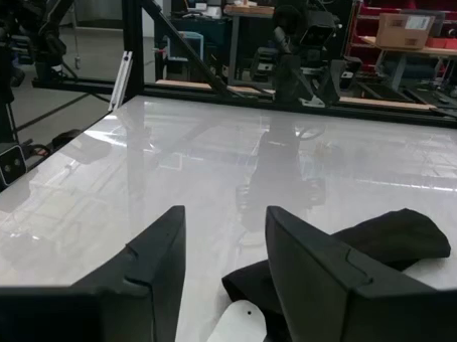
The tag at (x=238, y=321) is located 17.1 cm from the end effector's fingertips.
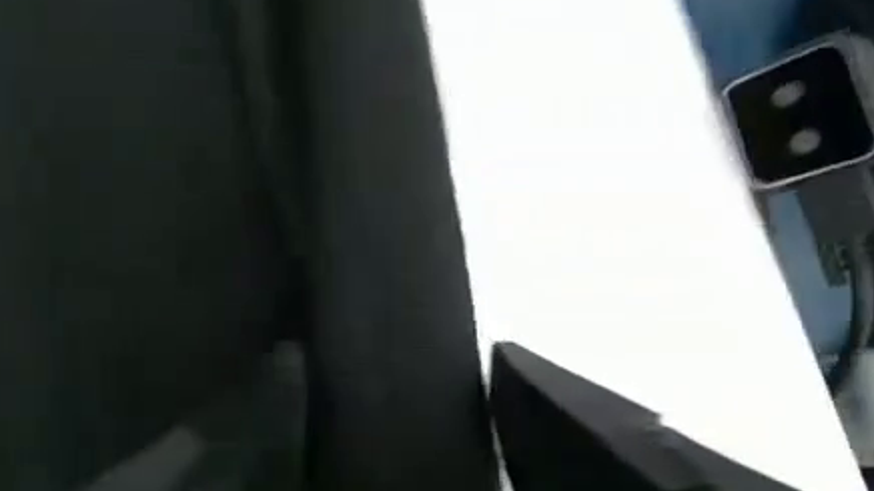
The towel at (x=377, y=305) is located 1.6 cm from the end effector's fingertips.
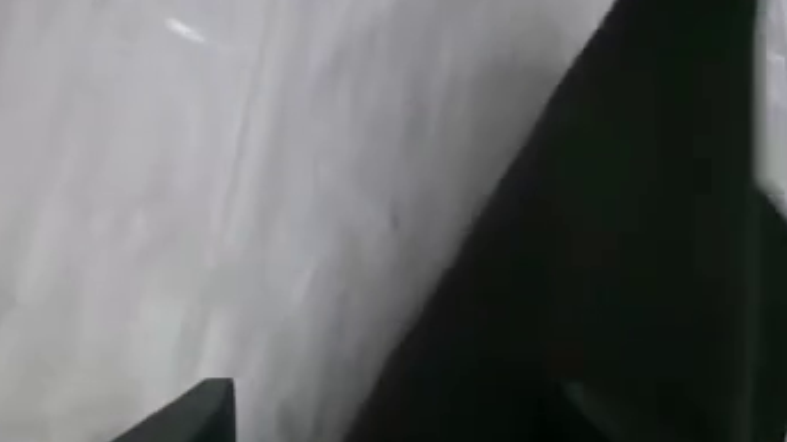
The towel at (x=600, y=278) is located 4.7 cm from the end effector's fingertips.
